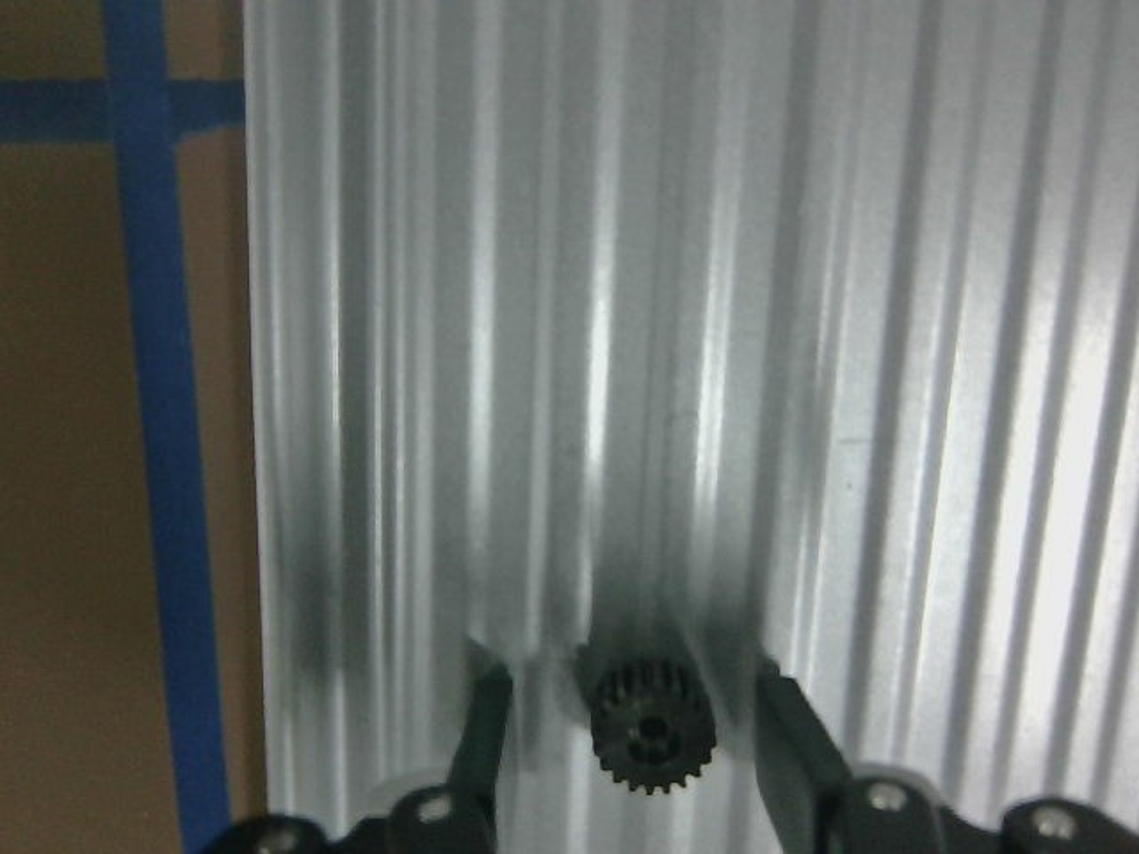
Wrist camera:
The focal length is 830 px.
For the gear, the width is 2 centimeters.
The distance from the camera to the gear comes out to 15 centimeters.
